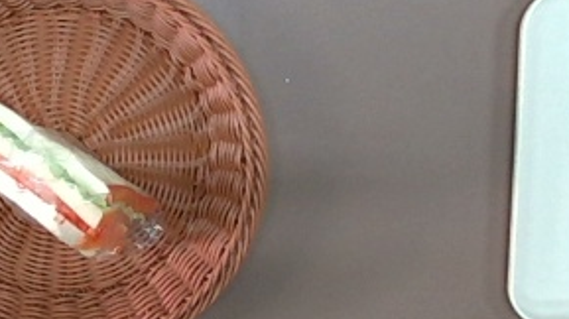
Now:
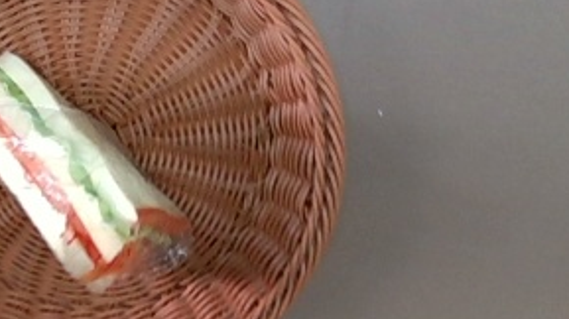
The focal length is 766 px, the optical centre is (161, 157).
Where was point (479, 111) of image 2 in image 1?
[363, 60]
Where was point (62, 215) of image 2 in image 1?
[51, 205]
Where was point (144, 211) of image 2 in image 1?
[114, 187]
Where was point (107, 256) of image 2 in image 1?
[93, 225]
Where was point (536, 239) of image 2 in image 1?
[436, 151]
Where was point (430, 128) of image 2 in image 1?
[329, 83]
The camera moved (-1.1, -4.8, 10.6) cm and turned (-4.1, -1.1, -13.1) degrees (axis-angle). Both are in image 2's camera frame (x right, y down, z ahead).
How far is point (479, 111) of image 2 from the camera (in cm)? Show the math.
Same point in image 1: (363, 60)
Lens distortion: small
With the camera's turn undone = (363, 60) rotated by (4.1, 1.1, 13.1) degrees = (404, 55)
Disparity in x = 404 - 479 = -75 px
Pixels from centre = 404 - 161 = 243 px
Depth = (focal length * move right - pixels from centre * move ahead) / disparity = (766 * (-1.1) - 243 * 10.6) / (-75) = (-842.6 - 2575.8) / (-75) = -3418.4 / (-75) = 45.6 cm
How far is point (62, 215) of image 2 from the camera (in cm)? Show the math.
Same point in image 1: (51, 205)
Lens distortion: small
With the camera's turn undone = (51, 205) rotated by (4.1, 1.1, 13.1) degrees = (64, 126)
Disparity in y = 126 - 215 = -89 px
Pixels from centre = 126 - 157 = -31 px
Depth = (focal length * move down - pixels from centre * move ahead) / disparity = (766 * (-4.8) - (-31) * 10.6) / (-89) = (-3676.8 - (-328.6)) / (-89) = -3348.2 / (-89) = 37.6 cm
